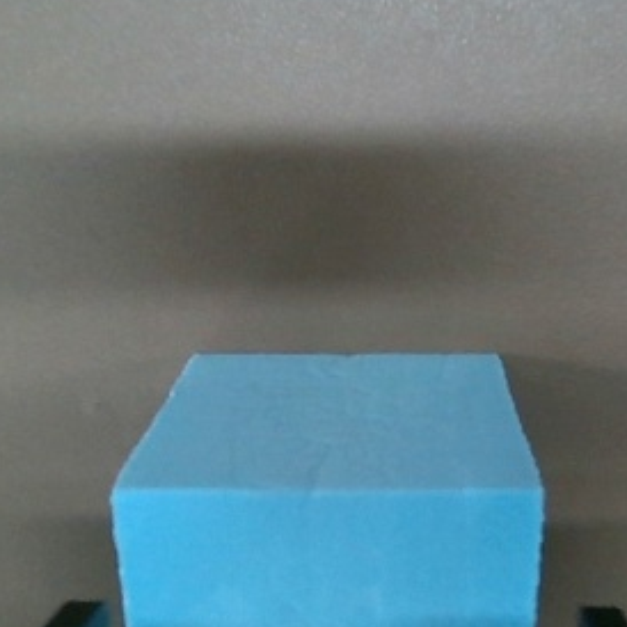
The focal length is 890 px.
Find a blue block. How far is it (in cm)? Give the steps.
Location: (330, 513)
Opposite edges: (124, 592), (534, 592)
Apparent size = 534 − 124 = 410 px
True size ≈ 5.8 cm
Distance = focal length × true size ÷ apparent size = 890 × 5.8 ÷ 410 = 12.6 cm
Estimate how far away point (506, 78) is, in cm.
15.8
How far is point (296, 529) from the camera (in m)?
0.123
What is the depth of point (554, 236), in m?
0.166
